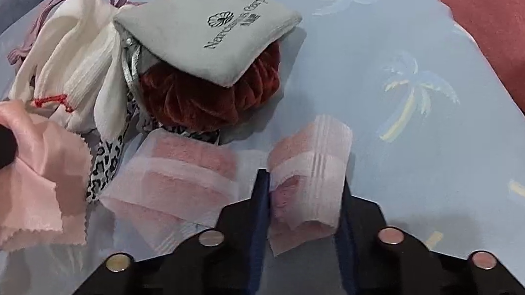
**If the red velvet scrunchie and the pink foam wrapper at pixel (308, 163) were accidentally swapped, on which side of the red velvet scrunchie would the pink foam wrapper then be, left or right?
A: right
B: left**
B

**Gust hitting the red velvet scrunchie on its centre-facing side: would it move left or right in the photo?
A: left
B: right**
A

